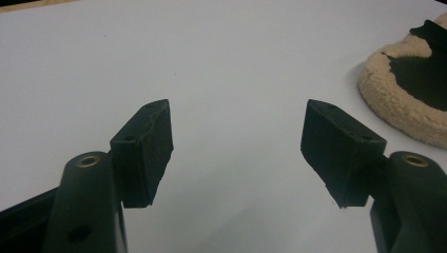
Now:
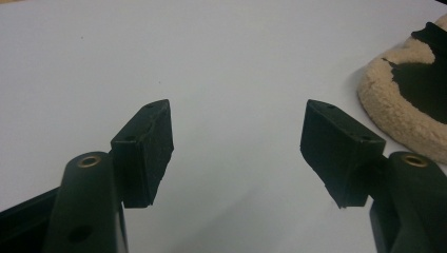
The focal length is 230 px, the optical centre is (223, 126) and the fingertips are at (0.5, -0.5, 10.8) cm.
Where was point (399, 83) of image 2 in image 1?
[395, 74]
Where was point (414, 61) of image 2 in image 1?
[412, 55]
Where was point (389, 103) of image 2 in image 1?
[386, 91]
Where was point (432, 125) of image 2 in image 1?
[425, 110]
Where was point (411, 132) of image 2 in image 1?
[406, 117]
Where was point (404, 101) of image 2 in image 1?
[399, 89]
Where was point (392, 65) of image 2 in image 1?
[390, 59]
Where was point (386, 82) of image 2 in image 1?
[383, 73]
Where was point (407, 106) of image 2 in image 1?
[402, 94]
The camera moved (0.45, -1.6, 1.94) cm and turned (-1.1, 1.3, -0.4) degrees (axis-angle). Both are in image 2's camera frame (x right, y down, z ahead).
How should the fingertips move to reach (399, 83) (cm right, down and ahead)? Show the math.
Match in image 1: (395, 74)
Lens distortion: small
Corrected for the turn = (395, 74) rotated by (1.1, -1.3, 0.4) degrees = (388, 71)
Parallax in y = 71 − 83 = -12 px
Pixels from centre = 71 − 126 = -55 px
Depth = (focal length × move down − pixels from centre × move ahead) / parallax = (230 × (-1.6) − (-55) × 1.94) / (-12) = (-368 − (-106.7)) / (-12) = -261.3 / (-12) = 21.8 cm
Right of the camera = (x − centre x) × depth / focal length = (399 − 223) × 21.8 / 230 = 16.7 cm
Down from the camera = (y − centre y) × depth / focal length = (83 − 126) × 21.8 / 230 = -4.1 cm
Offset = (right, down, depth) − fingertips = (16.7, -4.1, 21.8) − (0.5, -0.5, 10.8) = (16.2, -3.6, 11.0) cm
If I closed now, would that point be between the fingertips? no
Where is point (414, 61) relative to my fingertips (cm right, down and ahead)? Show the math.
Match in image 1: (412, 55)
Lens distortion: small
Corrected for the turn = (412, 55) rotated by (1.1, -1.3, 0.4) degrees = (405, 53)
Parallax in x = 405 − 414 = -9 px, too small to triangulate
Depth by eye ≈ 23.6 cm
Right of the camera ≈ 19.9 cm
Down from the camera ≈ -6.8 cm
Offset = (right, down, depth) − fingertips = (19.9, -6.8, 23.6) − (0.5, -0.5, 10.8) = (19.4, -6.3, 12.8) cm
If I closed now, would that point be between the fingertips? no
